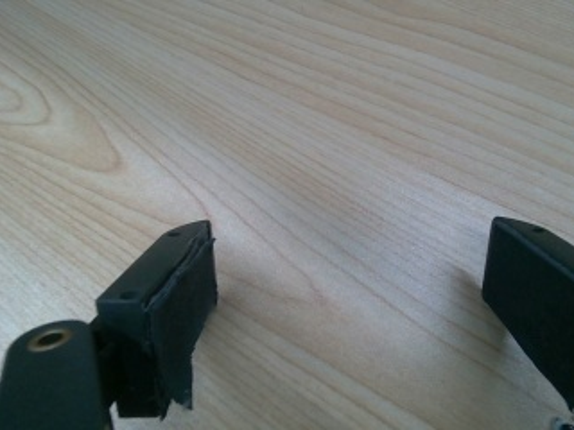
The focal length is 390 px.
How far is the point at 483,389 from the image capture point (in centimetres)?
9.7

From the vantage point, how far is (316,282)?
0.374ft

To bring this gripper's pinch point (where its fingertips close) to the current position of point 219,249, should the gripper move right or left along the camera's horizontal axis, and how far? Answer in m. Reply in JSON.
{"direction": "left", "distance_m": 0.038}

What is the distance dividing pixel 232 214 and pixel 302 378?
0.177 ft

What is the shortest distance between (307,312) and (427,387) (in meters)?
0.037

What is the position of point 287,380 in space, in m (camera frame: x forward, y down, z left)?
(0.104, 0.044, 0.000)

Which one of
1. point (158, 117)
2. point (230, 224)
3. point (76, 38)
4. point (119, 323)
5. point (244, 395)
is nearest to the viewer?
point (119, 323)

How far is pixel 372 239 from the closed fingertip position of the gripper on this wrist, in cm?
1.0

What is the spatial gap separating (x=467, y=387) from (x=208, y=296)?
0.070 m

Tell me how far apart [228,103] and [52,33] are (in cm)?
9.1

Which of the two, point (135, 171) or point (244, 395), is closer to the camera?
point (244, 395)

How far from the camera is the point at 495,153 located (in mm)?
127

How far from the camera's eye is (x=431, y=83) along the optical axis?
0.475ft

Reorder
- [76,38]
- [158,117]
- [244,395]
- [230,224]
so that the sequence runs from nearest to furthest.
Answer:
[244,395], [230,224], [158,117], [76,38]

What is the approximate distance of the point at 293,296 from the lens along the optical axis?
11.3 centimetres

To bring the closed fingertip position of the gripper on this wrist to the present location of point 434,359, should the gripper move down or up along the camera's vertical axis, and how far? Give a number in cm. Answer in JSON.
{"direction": "down", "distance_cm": 3.2}

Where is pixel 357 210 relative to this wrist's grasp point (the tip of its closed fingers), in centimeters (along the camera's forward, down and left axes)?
(1.1, -0.8, -0.4)

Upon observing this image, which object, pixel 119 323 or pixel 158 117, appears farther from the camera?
pixel 158 117

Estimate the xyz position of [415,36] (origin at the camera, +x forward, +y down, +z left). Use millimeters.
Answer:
(158, -74, -54)

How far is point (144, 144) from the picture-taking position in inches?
5.64

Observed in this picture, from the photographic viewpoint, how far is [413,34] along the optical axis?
158 millimetres

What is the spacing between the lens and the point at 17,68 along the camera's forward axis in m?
0.168

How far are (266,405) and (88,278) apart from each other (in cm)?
6.6

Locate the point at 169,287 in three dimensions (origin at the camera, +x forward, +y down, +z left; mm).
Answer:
(71, 13, 21)

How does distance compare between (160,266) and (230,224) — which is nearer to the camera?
(160,266)

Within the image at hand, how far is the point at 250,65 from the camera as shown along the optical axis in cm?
15.7
